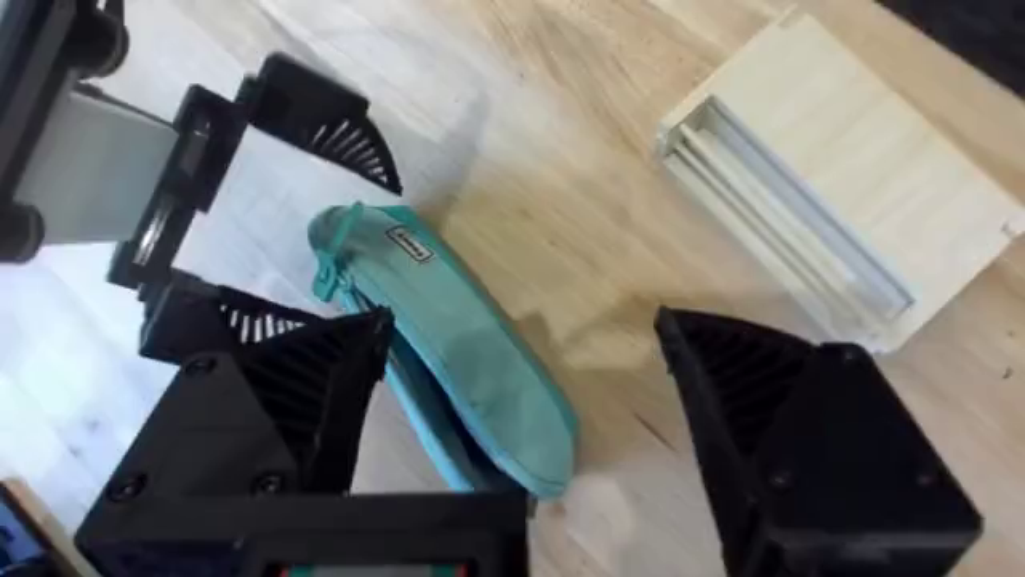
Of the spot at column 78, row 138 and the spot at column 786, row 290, the spot at column 786, row 290 is lower.
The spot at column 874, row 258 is 5.4 centimeters above the table.
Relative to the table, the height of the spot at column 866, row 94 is 5.2 centimeters.
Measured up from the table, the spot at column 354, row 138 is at 11.9 centimeters.
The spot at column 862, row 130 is 5.4 centimeters above the table.
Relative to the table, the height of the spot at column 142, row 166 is 20.2 centimeters.
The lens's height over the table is 41.4 centimeters.
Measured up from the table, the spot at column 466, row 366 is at 7.9 centimeters.
